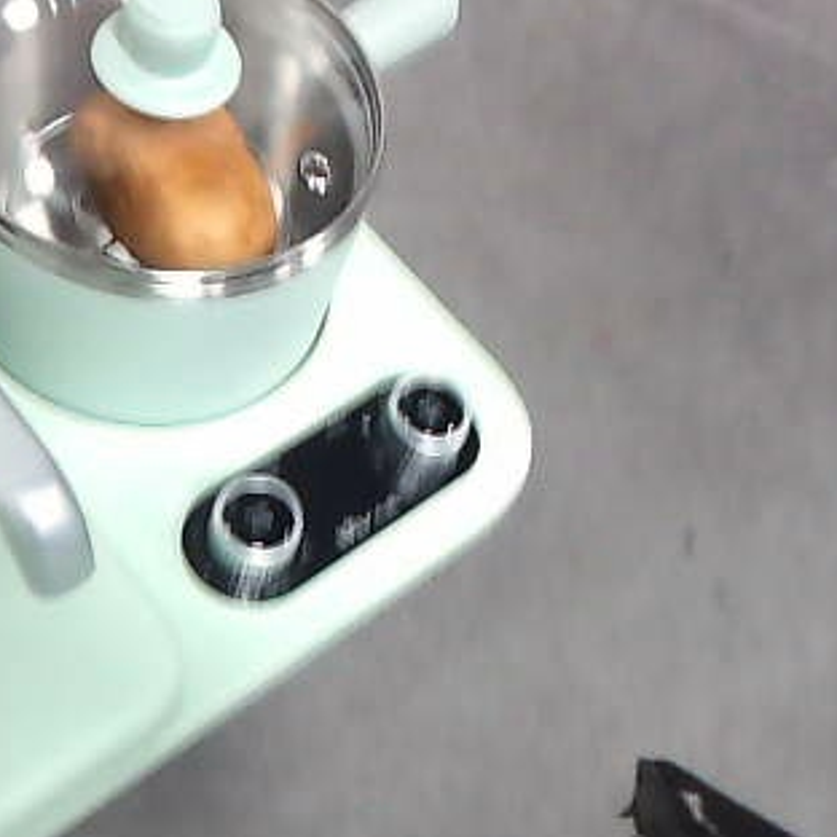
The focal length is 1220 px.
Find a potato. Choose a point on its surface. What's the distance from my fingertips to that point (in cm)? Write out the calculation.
Where the fingertips would meet: pixel (255, 806), depth ~ 12.3 cm
Potato: pixel (181, 183), depth ~ 41.3 cm
Forward = object depth - fingertip depth = 41.3 - 12.3 = 29.0 cm
Right of the fingertips ~ -2.3 cm
Down from the fingertips ~ -14.2 cm
Straight-line distance = sqrt(forward**2 + right**2 + down**2) = sqrt(29.0**2 + (-2.3)**2 + (-14.2)**2) = 32.4 cm
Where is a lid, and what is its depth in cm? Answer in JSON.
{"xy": [175, 22], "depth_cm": 38.0}
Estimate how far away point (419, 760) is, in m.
0.48
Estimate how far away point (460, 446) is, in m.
0.46
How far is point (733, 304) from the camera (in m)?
0.61
